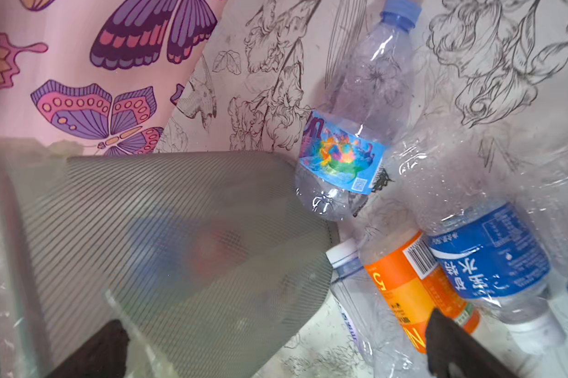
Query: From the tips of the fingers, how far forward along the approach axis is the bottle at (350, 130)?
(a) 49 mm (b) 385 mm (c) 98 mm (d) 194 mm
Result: d
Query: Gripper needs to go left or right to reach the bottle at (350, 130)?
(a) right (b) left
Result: a
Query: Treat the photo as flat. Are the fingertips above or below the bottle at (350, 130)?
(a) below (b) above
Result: a
